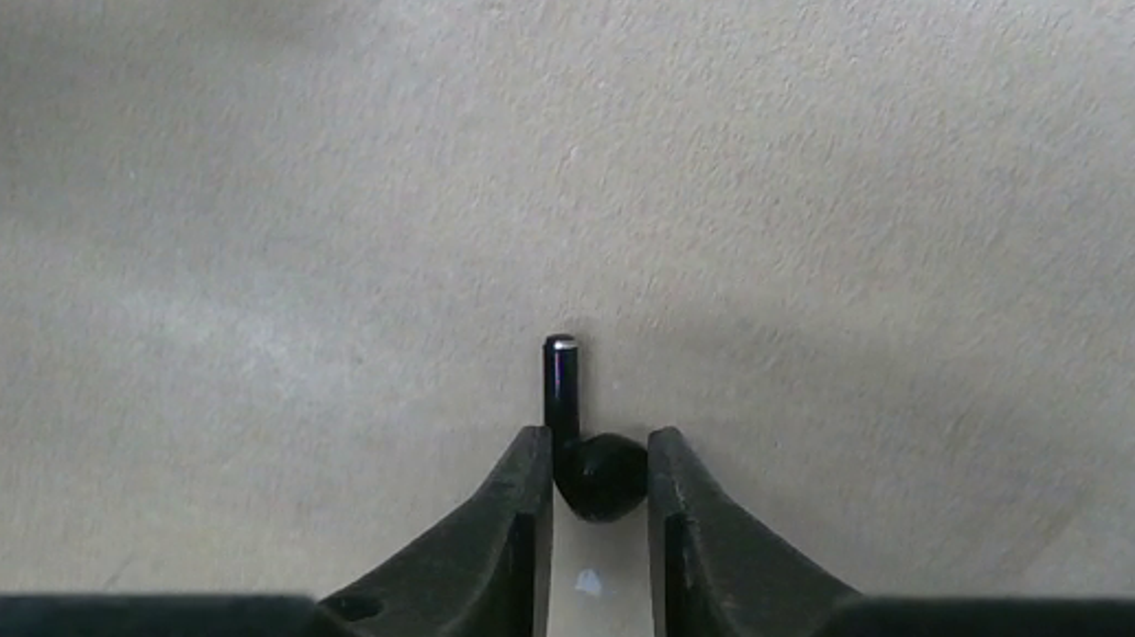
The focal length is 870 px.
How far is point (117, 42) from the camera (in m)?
0.14
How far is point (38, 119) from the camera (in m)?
0.15
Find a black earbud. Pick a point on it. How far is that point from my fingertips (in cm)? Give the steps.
Where the fingertips would meet: pixel (602, 448), depth: about 15.0 cm
Black earbud: pixel (602, 471), depth: about 15.1 cm
Forward = object depth - fingertip depth = 15.1 - 15.0 = 0.1 cm
Right of the fingertips: about 0.0 cm
Down from the fingertips: about 0.4 cm
Total distance = sqrt(forward^2 + right^2 + down^2) = sqrt(0.1^2 + 0.0^2 + 0.4^2) = 0.4 cm
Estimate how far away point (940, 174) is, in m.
0.14
